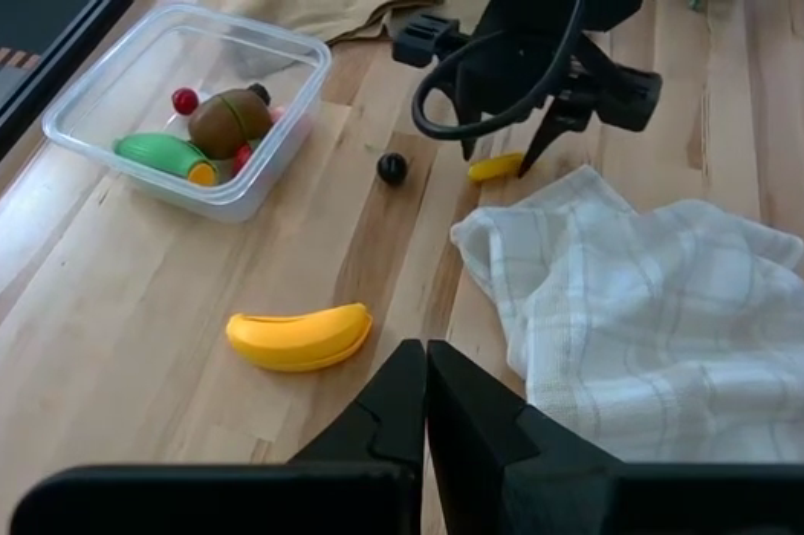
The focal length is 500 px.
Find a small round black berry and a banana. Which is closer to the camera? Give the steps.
Small round black berry: pixel (392, 165), depth ≈ 39.8 cm
Banana: pixel (294, 344), depth ≈ 31.5 cm
Compare the depths: 31.5 < 39.8
Closer to the camera: banana
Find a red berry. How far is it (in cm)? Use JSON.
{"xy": [185, 97], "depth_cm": 42.4}
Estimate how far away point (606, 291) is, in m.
0.29
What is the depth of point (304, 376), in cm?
33.6
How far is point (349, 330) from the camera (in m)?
0.32
